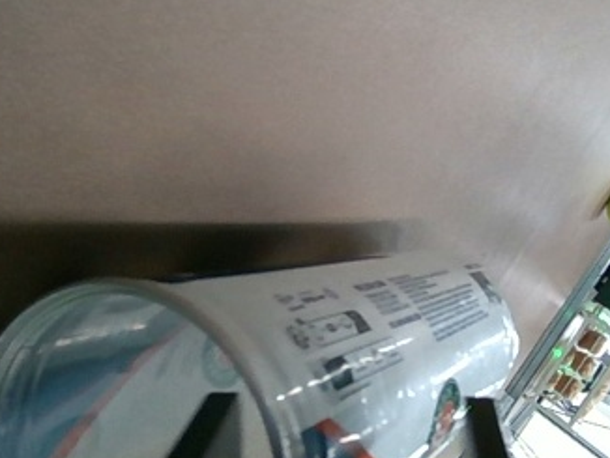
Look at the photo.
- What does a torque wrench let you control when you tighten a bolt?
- It lets you control how much turning force is applied to the bolt.
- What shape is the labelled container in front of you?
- It is a cylinder with a round rim.
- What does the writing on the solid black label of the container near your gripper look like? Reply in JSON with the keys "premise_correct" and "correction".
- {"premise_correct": false, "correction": "The label is mostly white, with dark printing on it."}
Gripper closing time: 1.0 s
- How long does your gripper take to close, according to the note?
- 1.0 s
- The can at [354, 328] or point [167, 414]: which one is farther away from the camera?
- point [167, 414]
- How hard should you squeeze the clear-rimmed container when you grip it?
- Gently, so it doesn't crack or deform.
